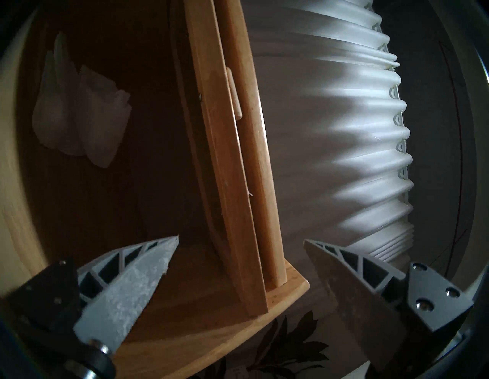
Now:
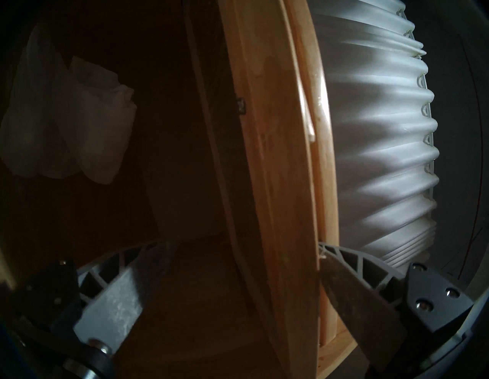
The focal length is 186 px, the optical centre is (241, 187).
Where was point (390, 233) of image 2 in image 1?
[368, 236]
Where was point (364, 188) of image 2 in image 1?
[339, 193]
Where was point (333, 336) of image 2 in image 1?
[284, 280]
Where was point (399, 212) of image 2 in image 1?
[375, 216]
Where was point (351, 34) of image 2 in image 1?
[324, 51]
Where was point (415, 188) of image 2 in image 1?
[389, 193]
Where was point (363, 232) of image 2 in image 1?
[342, 235]
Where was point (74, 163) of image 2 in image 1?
[81, 147]
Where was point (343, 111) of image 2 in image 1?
[317, 123]
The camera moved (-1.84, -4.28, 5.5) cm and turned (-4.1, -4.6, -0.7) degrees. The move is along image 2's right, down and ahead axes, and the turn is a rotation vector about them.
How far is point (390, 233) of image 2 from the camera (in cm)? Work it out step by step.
Same point in image 1: (368, 236)
Lens distortion: too large to triangulate
Estimated depth ≈ 127.0 cm
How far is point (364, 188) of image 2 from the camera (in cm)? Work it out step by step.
Same point in image 1: (339, 193)
Lens distortion: too large to triangulate
Estimated depth ≈ 113.8 cm
